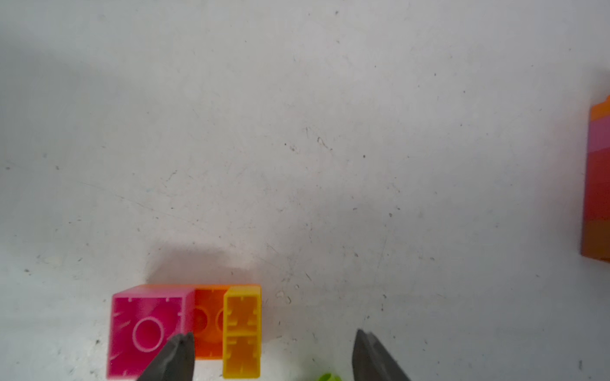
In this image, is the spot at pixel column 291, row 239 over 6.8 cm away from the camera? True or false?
true
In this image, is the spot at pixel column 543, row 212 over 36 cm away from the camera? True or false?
false
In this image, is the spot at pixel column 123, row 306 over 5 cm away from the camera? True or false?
true
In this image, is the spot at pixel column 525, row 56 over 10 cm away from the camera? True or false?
true
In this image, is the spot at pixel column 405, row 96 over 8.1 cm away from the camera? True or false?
true
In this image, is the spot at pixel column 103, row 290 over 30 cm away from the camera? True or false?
false
